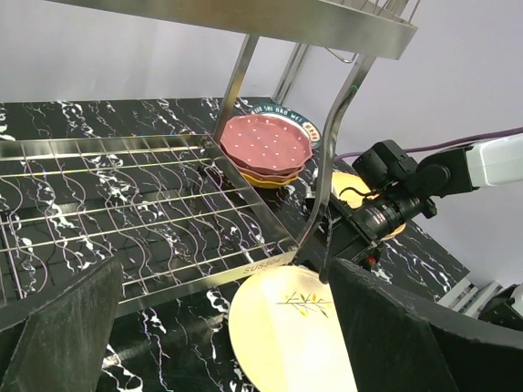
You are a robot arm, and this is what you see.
**Question:** I need to line up with the tan plate @ column 284, row 328. How far sideways, in mm? Count right as positive.
**Answer:** 73

**Question:** For alignment with the dish rack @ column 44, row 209, is a left correction of the hand required?
**Answer:** yes

**Question:** what's the forward distance to the dish rack from the fingertips along the approach axis
I need it in mm.
**Answer:** 258

